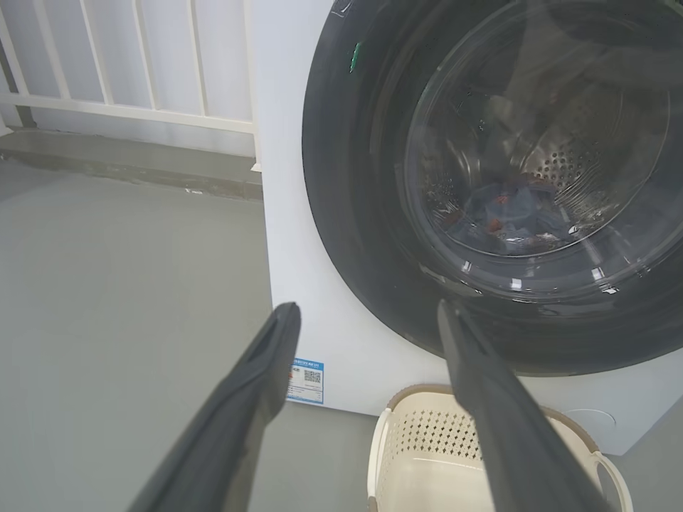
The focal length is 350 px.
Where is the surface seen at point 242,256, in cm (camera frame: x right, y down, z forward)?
(-25.1, 0.2, 93.0)

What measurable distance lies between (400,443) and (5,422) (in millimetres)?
612

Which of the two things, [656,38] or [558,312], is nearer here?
[656,38]

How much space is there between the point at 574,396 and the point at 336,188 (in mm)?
436

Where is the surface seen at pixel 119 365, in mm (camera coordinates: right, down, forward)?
(-399, 197, 668)

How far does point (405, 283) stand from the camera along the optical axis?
0.38 metres

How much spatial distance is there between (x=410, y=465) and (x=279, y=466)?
0.625 ft

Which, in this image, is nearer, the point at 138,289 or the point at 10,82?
the point at 138,289

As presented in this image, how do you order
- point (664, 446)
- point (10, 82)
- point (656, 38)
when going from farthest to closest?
point (10, 82)
point (664, 446)
point (656, 38)

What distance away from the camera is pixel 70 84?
1.11m

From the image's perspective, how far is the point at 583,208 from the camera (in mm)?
374

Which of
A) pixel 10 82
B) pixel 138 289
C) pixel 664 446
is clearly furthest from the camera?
pixel 10 82

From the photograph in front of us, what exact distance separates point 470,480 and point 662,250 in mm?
406

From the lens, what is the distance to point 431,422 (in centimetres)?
50.1

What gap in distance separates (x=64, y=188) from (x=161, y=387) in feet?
2.99

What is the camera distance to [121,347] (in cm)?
70.0

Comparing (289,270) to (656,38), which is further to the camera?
(289,270)

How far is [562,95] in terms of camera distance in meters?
0.32

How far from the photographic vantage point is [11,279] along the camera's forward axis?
0.85 meters

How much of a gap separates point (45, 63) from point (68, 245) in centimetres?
60.0

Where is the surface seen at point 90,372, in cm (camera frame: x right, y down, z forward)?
(-43.9, 20.6, 65.3)

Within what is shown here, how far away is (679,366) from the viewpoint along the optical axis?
0.40 m

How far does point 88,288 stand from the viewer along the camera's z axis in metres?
0.83
